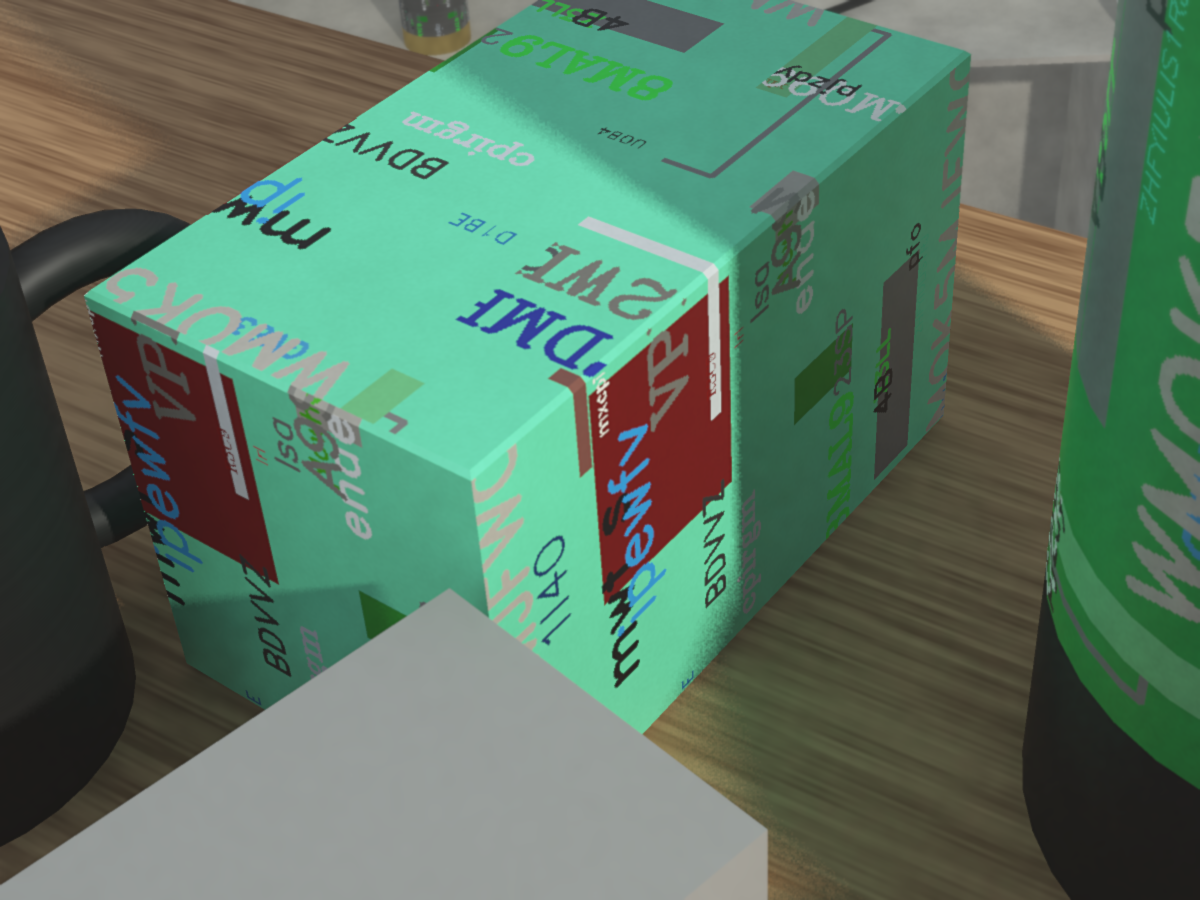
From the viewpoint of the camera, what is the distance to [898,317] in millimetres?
320

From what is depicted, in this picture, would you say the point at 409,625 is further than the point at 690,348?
No

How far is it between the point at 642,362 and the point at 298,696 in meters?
0.064

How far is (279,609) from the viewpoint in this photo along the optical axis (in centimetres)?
28.4

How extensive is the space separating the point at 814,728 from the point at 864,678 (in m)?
0.013

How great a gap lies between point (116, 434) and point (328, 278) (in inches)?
4.43

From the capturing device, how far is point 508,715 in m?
0.226

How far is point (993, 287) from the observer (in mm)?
383

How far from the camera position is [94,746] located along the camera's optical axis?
29.7cm

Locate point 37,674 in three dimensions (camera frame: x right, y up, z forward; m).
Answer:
(-0.081, -0.032, 0.280)

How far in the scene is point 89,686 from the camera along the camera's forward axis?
0.960ft

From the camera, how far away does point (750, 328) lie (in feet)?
0.912

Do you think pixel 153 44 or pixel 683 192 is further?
pixel 153 44

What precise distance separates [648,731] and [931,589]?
55mm

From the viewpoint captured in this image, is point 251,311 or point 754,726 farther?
point 754,726

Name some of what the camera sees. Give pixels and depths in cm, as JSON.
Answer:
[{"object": "mug", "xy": [57, 535], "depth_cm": 27.7}]

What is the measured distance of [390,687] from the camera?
231mm

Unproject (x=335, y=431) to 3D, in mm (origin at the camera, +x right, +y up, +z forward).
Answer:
(-34, 2, 246)
